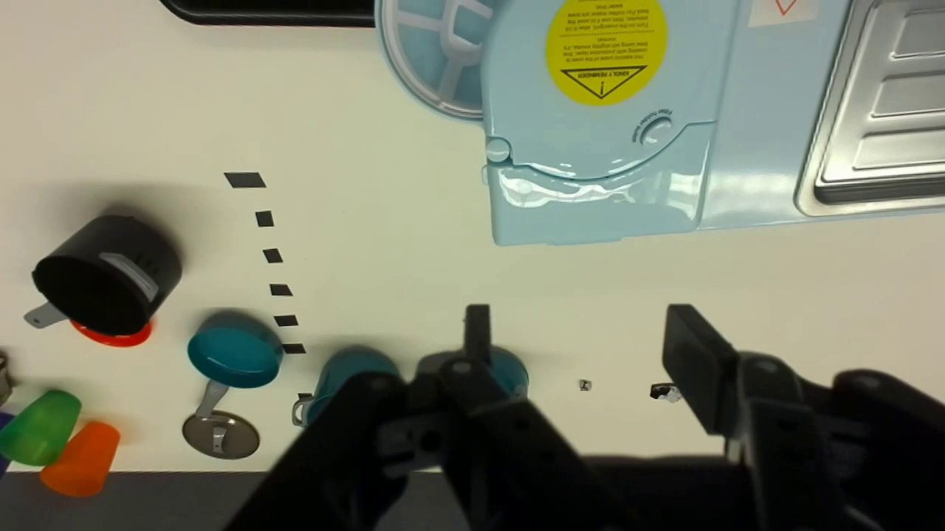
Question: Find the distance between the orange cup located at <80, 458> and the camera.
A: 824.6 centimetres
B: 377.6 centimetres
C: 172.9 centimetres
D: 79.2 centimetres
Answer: D

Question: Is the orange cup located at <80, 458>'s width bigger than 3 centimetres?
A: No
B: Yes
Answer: B

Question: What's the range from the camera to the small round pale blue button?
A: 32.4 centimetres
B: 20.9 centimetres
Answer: A

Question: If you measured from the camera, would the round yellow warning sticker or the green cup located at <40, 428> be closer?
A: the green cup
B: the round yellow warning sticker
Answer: B

